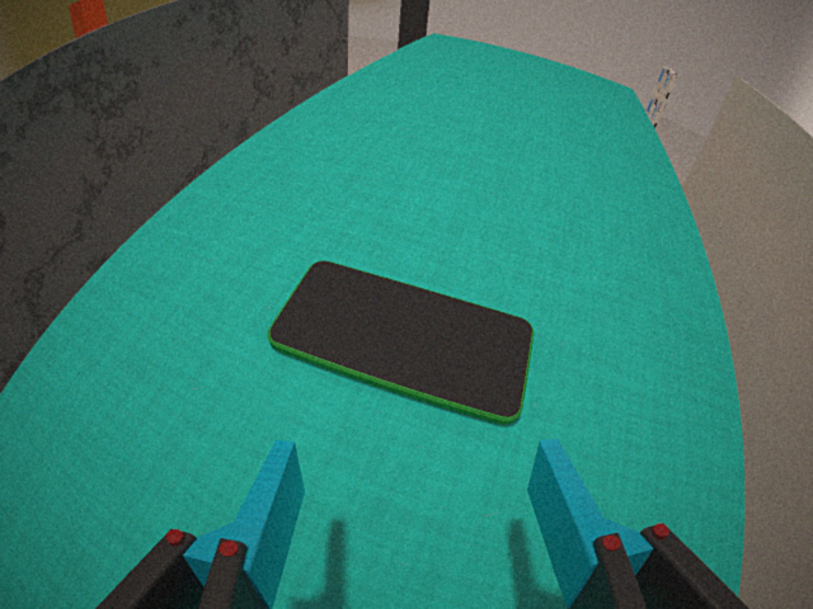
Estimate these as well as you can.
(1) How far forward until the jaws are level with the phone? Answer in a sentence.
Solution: The remaining forward travel before the fingers are even with the phone is 4.4 in.
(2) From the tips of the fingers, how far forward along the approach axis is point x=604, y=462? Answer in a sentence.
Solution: Looking down the gripper's axis, the fingertips are behind point x=604, y=462 by 2.2 in.
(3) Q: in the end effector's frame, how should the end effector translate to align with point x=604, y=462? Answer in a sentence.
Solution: The planar move that aligns the end effector with point x=604, y=462 is 4.3 in to the right and 2.3 in down.
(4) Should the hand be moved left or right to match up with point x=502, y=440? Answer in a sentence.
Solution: In the photo, point x=502, y=440 is found to the right of the gripper.
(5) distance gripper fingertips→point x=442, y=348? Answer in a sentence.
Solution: The separation between the fingertips and point x=442, y=348 measures 4.4 in.
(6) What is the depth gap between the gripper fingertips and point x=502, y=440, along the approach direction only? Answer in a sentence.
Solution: Only counting the approach direction, point x=502, y=440 is forward of the fingertip plane by 2.7 in.
